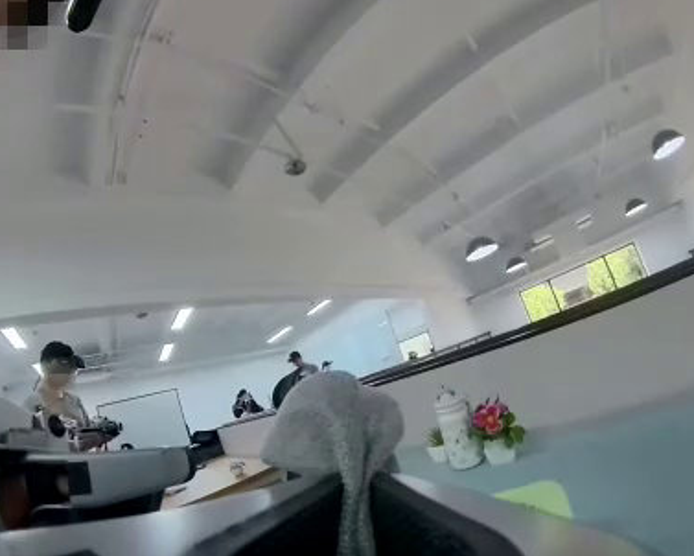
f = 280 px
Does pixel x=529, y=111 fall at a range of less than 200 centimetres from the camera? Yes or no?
no
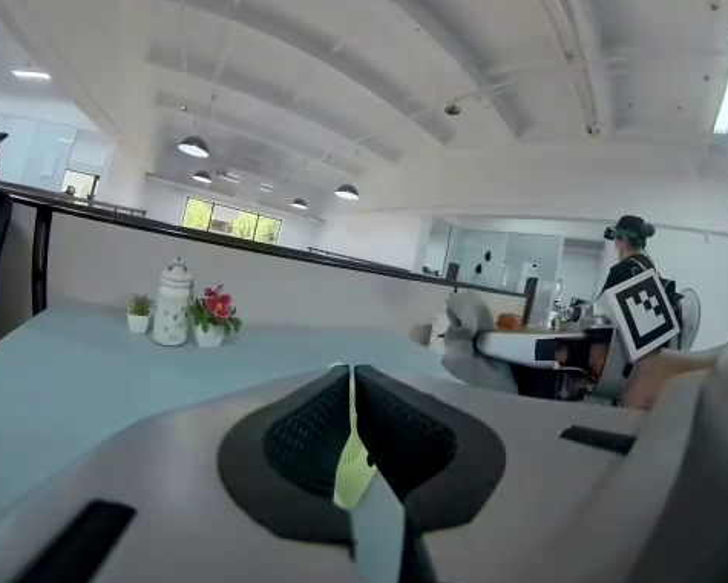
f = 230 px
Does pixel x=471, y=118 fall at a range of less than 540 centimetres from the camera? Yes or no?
yes
